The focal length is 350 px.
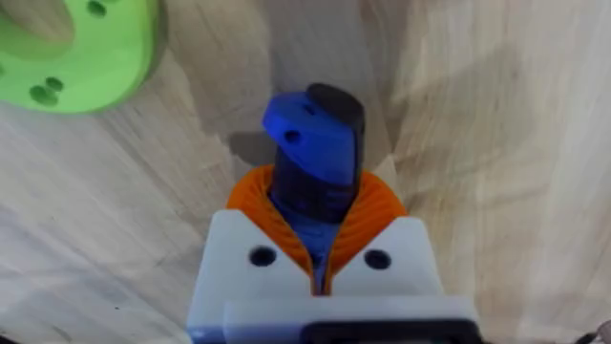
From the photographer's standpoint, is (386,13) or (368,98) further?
(368,98)

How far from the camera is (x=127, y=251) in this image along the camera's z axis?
248mm

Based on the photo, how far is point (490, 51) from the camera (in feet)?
0.538

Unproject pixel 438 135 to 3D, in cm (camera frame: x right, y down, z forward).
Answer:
(7.2, -1.8, 19.5)

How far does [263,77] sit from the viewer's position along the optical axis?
166mm

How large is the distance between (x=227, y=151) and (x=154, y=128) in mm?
39

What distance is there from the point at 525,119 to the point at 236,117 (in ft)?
0.515

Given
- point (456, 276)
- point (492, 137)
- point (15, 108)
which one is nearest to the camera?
point (15, 108)

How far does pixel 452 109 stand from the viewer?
184 millimetres

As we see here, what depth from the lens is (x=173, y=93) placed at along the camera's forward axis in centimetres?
16.9

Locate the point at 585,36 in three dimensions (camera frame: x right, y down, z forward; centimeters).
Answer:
(12.8, -6.1, 16.2)

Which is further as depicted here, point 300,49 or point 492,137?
point 492,137

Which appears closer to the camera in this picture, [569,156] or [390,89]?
[390,89]

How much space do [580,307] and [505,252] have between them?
156mm

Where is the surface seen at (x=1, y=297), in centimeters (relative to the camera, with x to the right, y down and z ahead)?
(-24.6, 10.4, 27.9)

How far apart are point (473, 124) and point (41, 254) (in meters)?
0.296

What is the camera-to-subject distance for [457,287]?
1.007ft

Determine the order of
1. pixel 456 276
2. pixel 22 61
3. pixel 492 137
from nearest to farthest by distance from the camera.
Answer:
pixel 22 61
pixel 492 137
pixel 456 276

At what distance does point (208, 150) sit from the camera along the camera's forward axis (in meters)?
0.193

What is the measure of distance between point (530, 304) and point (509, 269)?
0.078 m

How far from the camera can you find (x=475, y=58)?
0.545 ft

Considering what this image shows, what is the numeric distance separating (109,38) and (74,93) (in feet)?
0.102

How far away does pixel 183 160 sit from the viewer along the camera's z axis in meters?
0.196
